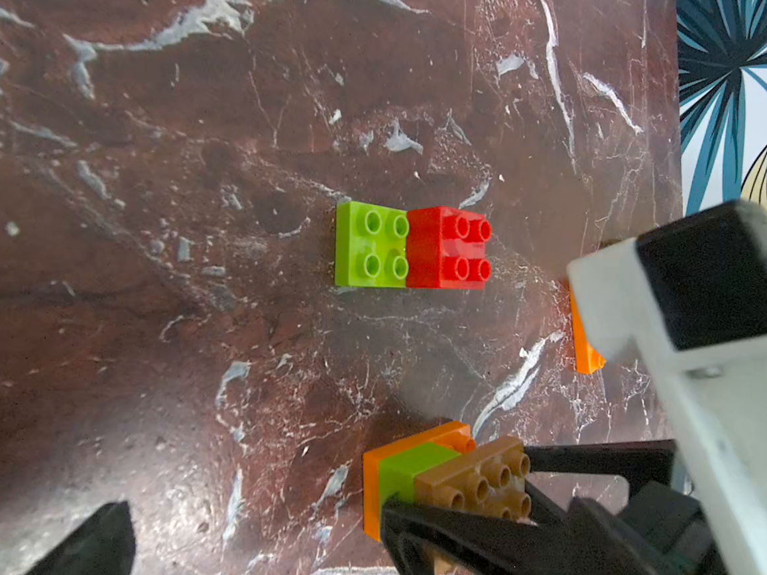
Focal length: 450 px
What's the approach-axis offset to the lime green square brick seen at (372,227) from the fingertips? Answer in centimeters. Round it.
11 cm along the approach axis.
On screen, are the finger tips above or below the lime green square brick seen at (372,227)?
In the camera image, the finger tips are below the lime green square brick seen at (372,227).
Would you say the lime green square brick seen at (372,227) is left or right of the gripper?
It's right for the lime green square brick seen at (372,227).
